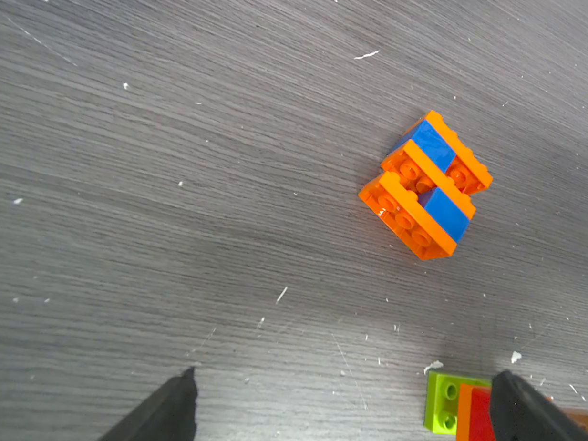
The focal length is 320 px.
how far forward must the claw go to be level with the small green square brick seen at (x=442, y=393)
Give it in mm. Roughly 69 millimetres ahead of the tips.
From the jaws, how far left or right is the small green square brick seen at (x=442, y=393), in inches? Close to 2.7 inches right.
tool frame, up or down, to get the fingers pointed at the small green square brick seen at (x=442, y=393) Shift down.
